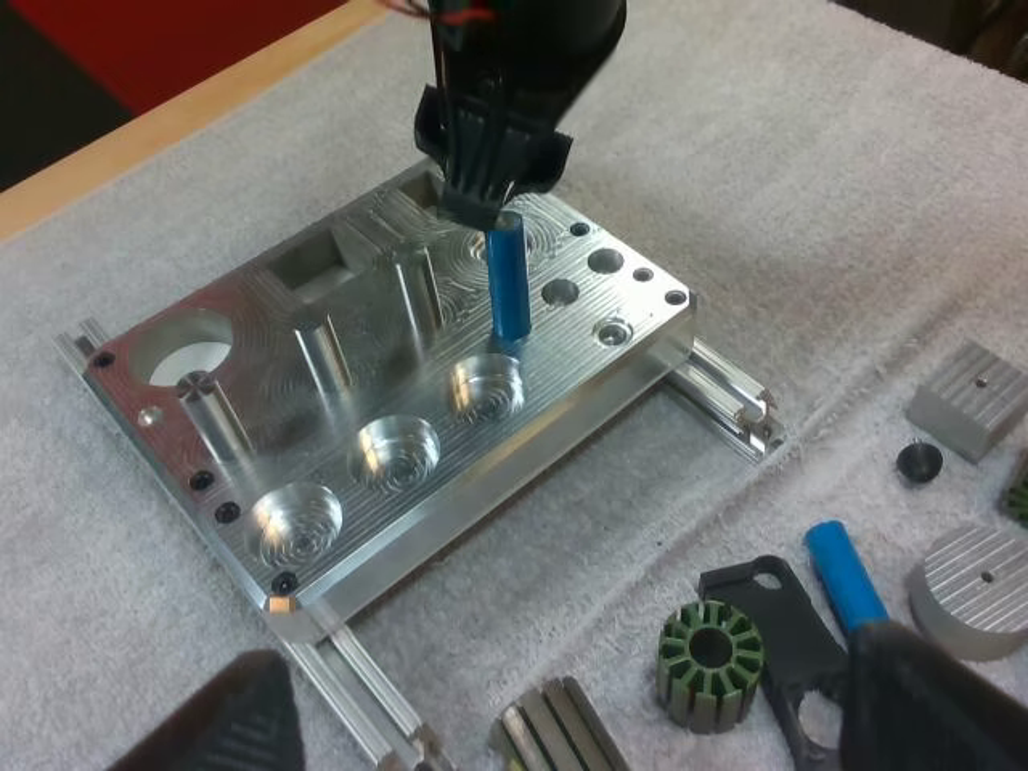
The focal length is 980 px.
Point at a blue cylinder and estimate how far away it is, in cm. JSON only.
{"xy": [505, 241], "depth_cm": 40.8}
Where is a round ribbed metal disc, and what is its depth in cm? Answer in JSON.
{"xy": [969, 587], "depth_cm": 39.0}
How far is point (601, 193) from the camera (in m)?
0.585
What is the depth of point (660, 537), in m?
0.439
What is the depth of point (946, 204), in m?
0.557
